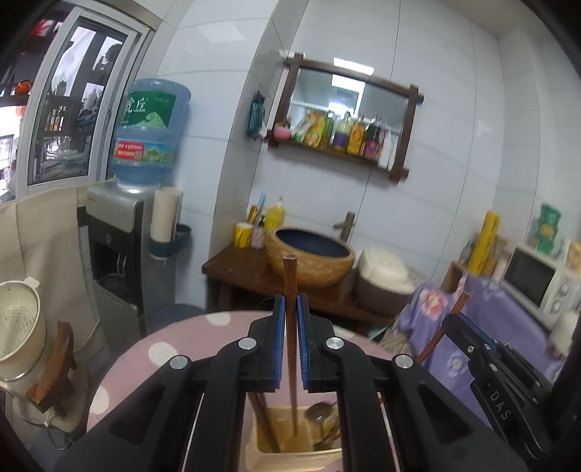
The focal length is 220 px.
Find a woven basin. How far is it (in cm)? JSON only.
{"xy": [325, 259], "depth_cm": 79.0}
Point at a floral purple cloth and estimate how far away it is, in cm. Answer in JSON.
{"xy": [450, 364], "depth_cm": 72.5}
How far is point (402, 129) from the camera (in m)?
0.945
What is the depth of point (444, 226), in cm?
107.8
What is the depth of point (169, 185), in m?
0.799
